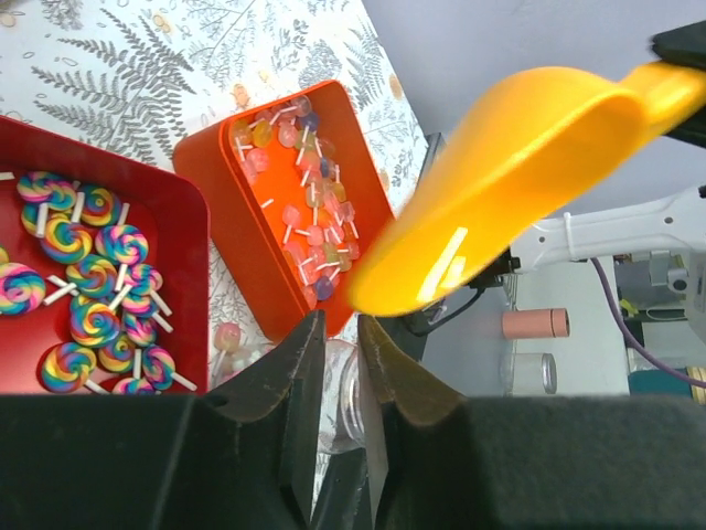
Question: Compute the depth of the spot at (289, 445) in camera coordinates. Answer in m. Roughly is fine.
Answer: 0.06 metres

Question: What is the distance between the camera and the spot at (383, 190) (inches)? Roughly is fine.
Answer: 18 inches

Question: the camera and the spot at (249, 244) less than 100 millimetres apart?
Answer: no

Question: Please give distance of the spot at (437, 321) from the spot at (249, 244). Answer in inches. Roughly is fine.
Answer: 16 inches

